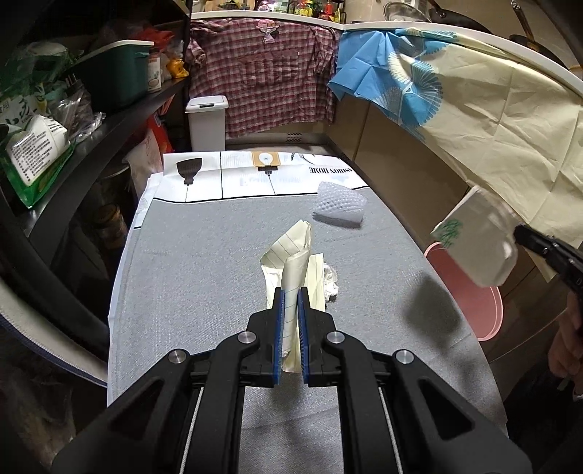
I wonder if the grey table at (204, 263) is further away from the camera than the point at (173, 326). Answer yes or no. yes
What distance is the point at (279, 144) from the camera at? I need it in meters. 1.31 m
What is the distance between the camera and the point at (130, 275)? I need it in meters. 0.23 m
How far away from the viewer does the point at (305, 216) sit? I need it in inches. 15 in
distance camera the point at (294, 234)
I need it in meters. 0.16 m
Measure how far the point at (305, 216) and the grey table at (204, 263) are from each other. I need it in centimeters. 18 cm
